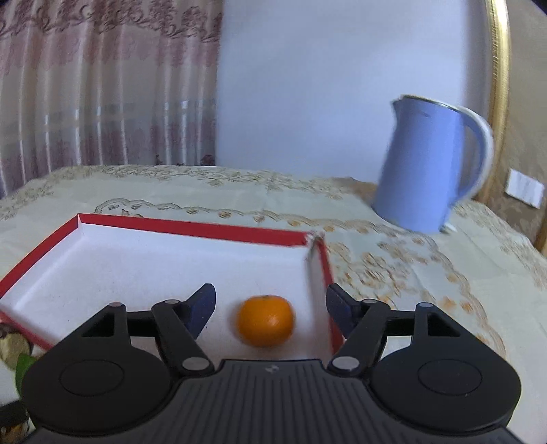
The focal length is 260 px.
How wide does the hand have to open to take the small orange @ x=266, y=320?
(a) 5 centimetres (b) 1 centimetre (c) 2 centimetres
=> a
